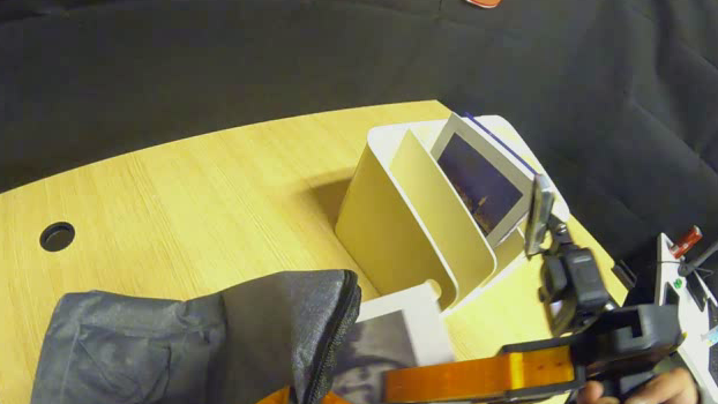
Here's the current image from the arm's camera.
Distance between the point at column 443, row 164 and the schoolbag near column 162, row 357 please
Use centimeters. 46.0 centimetres
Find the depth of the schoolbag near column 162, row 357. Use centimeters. 32.1 centimetres
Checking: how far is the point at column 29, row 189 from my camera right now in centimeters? 42.6 centimetres
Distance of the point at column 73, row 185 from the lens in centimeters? 46.4 centimetres
